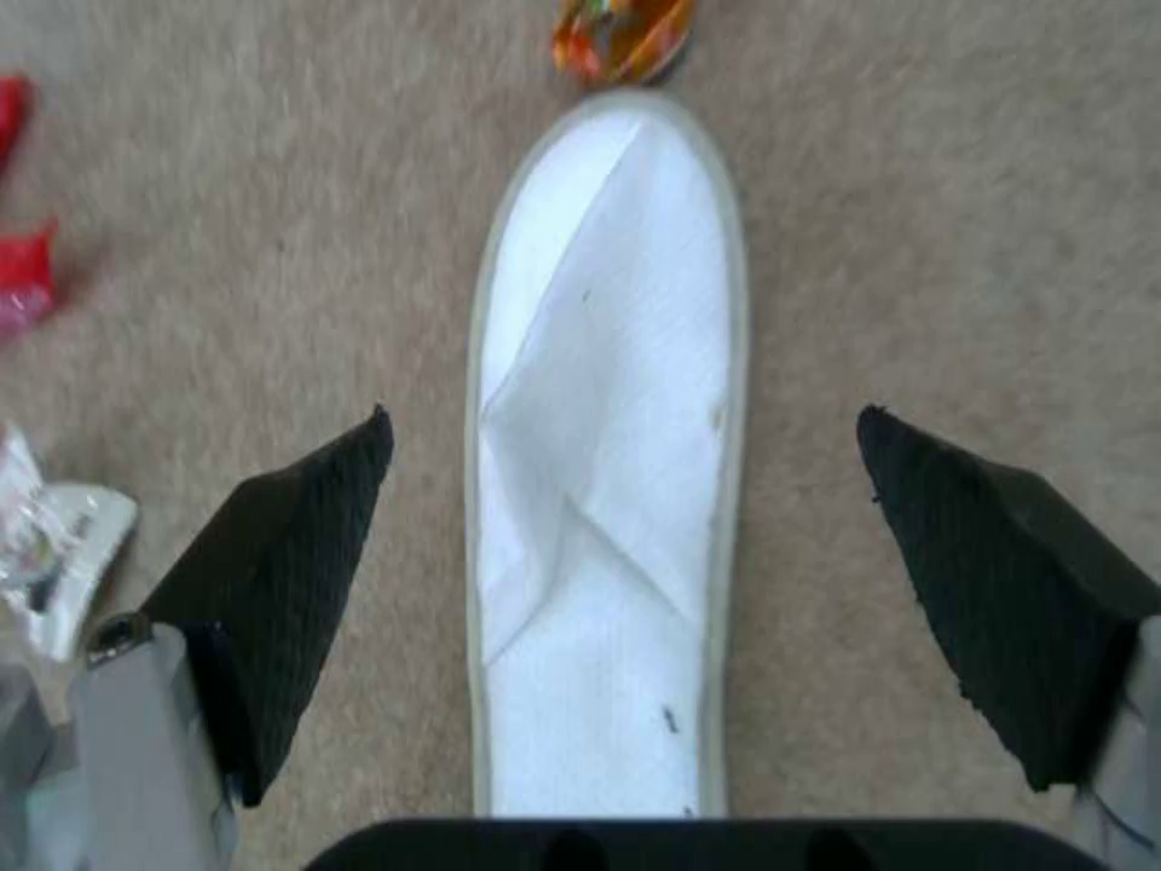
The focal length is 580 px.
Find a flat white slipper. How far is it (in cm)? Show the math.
Position in the image: (605, 484)
Edge pixels: (465, 449), (741, 461)
Size in pixels = √((741 − 465)² + (461 − 449)²) = 276 px
Physical size ≈ 9.6 cm
Depth = focal length × physical size ÷ size in pixels = 580 × 9.6 ÷ 276 = 20.2 cm
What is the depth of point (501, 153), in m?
0.260
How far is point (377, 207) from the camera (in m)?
0.267
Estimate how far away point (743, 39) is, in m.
0.249
